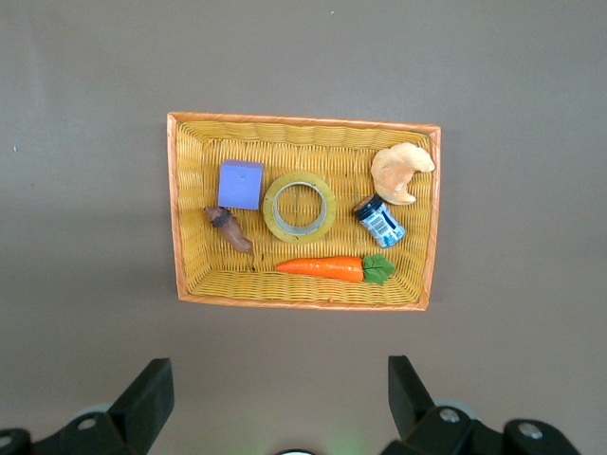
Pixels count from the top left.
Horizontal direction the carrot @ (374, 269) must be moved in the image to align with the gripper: left.
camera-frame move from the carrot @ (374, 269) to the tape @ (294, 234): 4.9 inches left, 2.2 inches up and 0.5 inches back
